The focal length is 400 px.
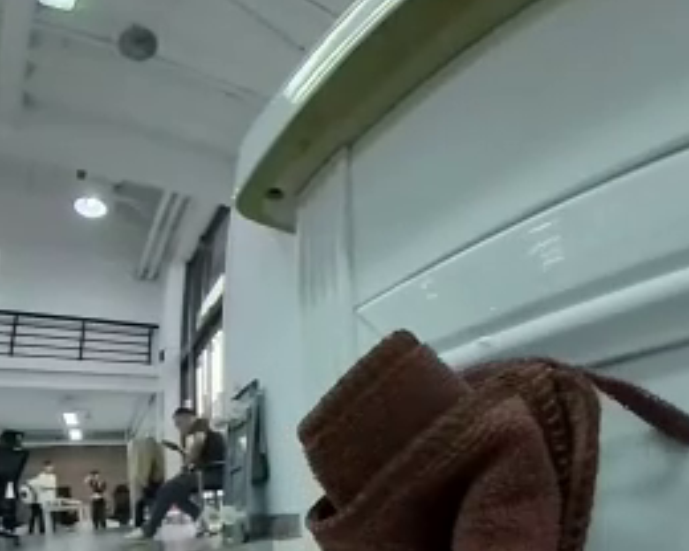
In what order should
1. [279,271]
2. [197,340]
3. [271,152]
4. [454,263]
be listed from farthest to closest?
[197,340], [279,271], [271,152], [454,263]

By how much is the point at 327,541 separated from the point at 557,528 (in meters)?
0.06

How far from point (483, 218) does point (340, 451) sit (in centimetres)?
8.6

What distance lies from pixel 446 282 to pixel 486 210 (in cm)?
2.7

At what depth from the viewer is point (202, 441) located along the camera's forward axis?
11.406ft

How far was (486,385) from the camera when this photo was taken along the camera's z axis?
0.276 feet

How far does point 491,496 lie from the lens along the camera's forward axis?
7.1cm

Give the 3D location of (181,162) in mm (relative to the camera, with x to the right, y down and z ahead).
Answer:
(-1202, -832, 3191)

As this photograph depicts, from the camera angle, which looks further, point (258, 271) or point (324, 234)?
point (258, 271)

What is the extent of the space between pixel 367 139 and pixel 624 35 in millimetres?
126

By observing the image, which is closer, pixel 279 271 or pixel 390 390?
pixel 390 390

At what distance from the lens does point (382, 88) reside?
192mm

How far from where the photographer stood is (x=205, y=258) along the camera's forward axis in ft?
19.43

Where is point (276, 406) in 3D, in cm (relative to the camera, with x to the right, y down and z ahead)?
(-48.9, 85.4, 277.2)

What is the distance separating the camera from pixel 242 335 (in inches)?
143.56

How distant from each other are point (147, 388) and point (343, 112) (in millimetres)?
7144

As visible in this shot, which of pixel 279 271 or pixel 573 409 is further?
pixel 279 271

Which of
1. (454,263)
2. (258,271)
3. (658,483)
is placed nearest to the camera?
(658,483)

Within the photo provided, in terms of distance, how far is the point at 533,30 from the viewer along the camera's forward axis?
13.8cm

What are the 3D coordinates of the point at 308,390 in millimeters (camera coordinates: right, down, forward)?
(-19, 53, 196)

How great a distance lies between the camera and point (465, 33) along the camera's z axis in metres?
0.16

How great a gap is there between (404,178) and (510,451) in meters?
0.13

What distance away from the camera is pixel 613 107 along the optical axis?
102 mm
